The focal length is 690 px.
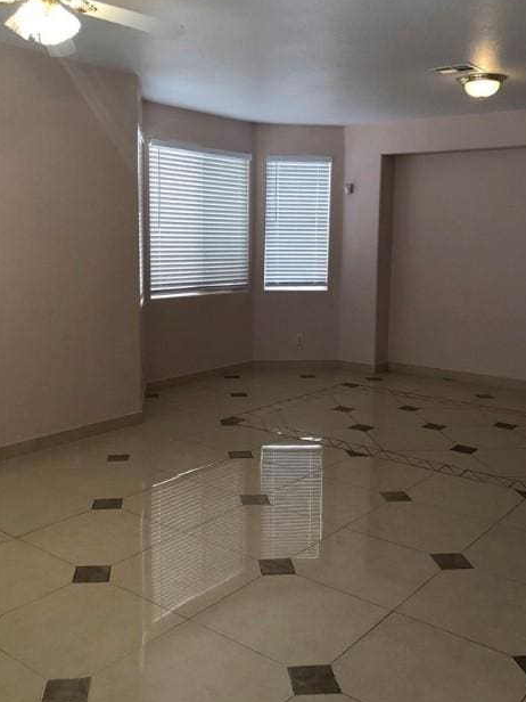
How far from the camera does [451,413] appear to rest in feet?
20.0

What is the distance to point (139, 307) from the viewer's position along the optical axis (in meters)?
5.58

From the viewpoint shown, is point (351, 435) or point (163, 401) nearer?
point (351, 435)

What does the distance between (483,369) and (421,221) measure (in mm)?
1724

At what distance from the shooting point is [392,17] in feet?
12.0

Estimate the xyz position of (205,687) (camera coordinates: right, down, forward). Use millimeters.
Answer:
(-199, 1161, 2404)

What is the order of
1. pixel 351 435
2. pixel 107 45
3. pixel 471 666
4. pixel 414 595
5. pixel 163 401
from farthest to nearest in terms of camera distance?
pixel 163 401 > pixel 351 435 > pixel 107 45 > pixel 414 595 > pixel 471 666

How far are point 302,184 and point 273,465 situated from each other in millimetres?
3998

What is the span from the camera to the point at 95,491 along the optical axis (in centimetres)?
416

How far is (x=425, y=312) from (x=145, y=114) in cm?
363

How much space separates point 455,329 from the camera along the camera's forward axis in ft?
24.3

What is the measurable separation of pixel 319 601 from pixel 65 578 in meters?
1.15

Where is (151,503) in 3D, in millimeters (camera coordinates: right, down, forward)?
(-645, 881, 4005)

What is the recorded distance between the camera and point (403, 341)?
308 inches

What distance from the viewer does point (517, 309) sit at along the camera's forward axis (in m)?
6.97

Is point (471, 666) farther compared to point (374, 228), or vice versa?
point (374, 228)

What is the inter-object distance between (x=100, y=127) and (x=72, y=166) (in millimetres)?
409

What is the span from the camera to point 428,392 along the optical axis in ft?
22.5

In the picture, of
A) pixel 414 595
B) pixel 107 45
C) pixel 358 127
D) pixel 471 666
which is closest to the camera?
pixel 471 666

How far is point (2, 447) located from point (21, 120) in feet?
7.17

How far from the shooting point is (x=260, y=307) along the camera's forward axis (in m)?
7.84

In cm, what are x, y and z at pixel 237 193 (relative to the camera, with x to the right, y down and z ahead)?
(-28, -171, 740)

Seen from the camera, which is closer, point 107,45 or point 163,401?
point 107,45
